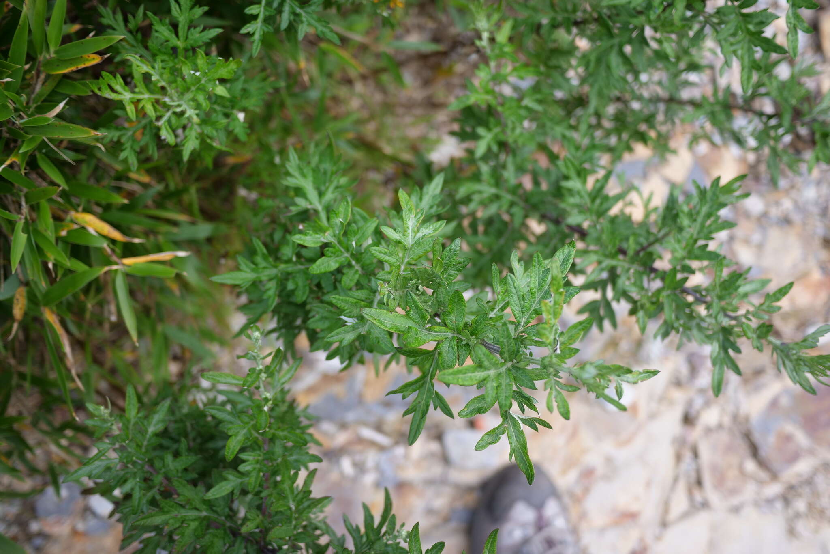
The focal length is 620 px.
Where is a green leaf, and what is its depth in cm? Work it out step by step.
Location: (18, 53)
Endpoints: (11, 91), (24, 11)
Size in the image = √((24 − 11)² + (91 − 11)²) = 81 px
Physical size ≈ 6.2 cm
Depth = focal length × physical size ÷ size in the image = 620 × 6.2 ÷ 81 = 47.5 cm
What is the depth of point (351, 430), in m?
0.932
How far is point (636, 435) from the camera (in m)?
1.004
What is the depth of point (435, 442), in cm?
94.9
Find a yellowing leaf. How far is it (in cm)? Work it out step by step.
Location: (63, 342)
Endpoints: (46, 307), (83, 389)
Size in the image = √((83 − 46)² + (389 − 307)²) = 90 px
Physical size ≈ 8.1 cm
Depth = focal length × physical size ÷ size in the image = 620 × 8.1 ÷ 90 = 55.8 cm
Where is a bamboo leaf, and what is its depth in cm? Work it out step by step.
Location: (126, 305)
Endpoints: (117, 271), (136, 345)
Size in the image = √((136 − 117)² + (345 − 271)²) = 76 px
Physical size ≈ 7.1 cm
Depth = focal length × physical size ÷ size in the image = 620 × 7.1 ÷ 76 = 57.9 cm
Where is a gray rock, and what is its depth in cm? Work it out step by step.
Location: (468, 453)
Endpoints: (441, 441), (506, 459)
Size in the image = √((506 − 441)² + (459 − 441)²) = 67 px
Physical size ≈ 10.3 cm
Depth = focal length × physical size ÷ size in the image = 620 × 10.3 ÷ 67 = 95.3 cm
